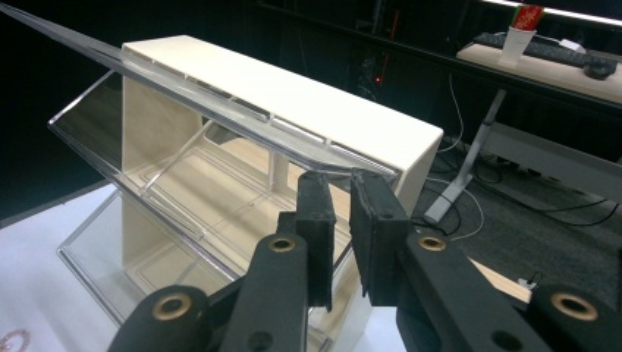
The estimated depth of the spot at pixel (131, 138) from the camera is 30.8 centimetres.
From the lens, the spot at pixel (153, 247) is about 39.6 centimetres away.
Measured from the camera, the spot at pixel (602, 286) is 126.1 centimetres away.
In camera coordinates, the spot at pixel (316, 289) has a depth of 8.1 centimetres.
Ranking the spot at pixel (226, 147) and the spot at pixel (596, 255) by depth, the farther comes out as the spot at pixel (596, 255).
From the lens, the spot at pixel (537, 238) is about 144.2 centimetres away.
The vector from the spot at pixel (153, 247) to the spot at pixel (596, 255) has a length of 177.7 centimetres.
